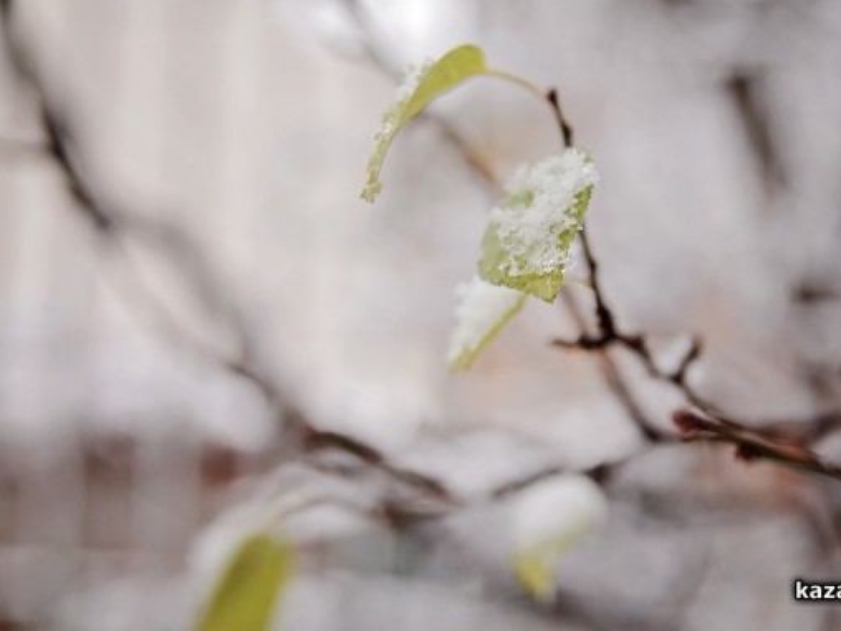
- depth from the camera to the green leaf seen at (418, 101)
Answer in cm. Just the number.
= 29.1
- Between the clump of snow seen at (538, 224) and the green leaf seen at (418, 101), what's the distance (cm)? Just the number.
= 3.6
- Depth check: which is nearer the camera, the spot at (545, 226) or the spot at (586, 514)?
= spot at (545, 226)
